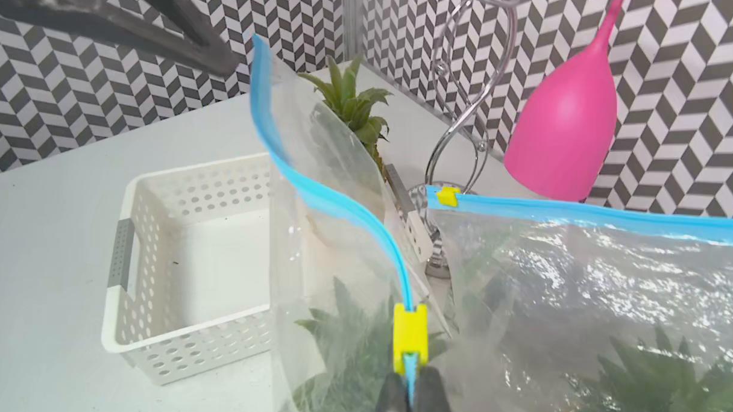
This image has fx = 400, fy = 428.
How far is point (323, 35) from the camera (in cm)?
86.0
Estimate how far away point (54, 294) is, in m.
0.446
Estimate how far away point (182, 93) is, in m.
0.734
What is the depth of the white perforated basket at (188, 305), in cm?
41.3
